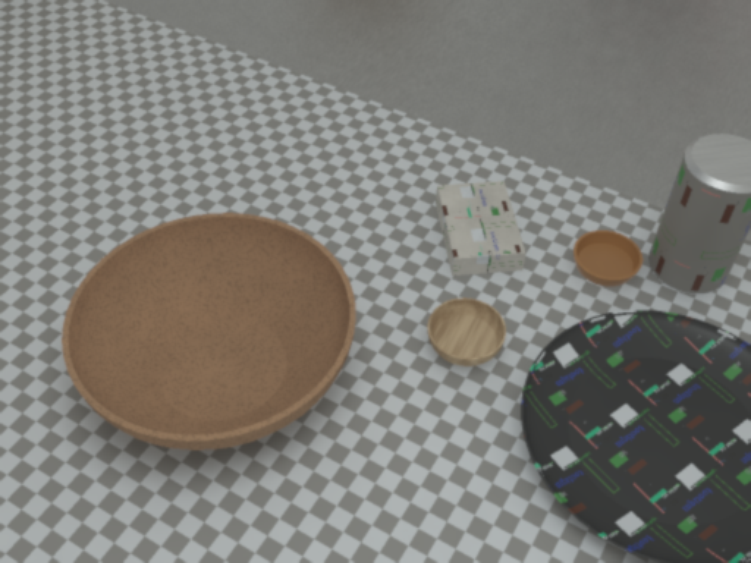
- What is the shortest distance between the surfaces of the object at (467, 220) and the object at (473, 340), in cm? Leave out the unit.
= 4.0
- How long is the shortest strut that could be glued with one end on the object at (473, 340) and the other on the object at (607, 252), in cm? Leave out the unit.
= 9.2
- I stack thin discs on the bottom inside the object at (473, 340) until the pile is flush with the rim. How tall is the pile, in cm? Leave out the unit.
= 1.4
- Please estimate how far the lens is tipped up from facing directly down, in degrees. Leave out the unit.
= 41
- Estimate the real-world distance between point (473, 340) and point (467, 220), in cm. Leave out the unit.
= 11.7
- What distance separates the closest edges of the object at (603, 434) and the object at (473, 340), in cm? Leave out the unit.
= 2.7
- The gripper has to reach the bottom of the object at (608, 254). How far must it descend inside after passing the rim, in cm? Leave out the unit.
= 1.1
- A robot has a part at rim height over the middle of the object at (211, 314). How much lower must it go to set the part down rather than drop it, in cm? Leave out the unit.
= 6.2
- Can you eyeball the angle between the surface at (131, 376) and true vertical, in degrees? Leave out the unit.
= 52
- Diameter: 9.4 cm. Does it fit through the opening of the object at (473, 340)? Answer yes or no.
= No
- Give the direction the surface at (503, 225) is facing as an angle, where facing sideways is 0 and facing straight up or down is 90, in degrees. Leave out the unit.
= 90
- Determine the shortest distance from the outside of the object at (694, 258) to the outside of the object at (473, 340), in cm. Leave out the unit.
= 14.8
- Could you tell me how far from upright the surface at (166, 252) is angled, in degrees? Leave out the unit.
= 28
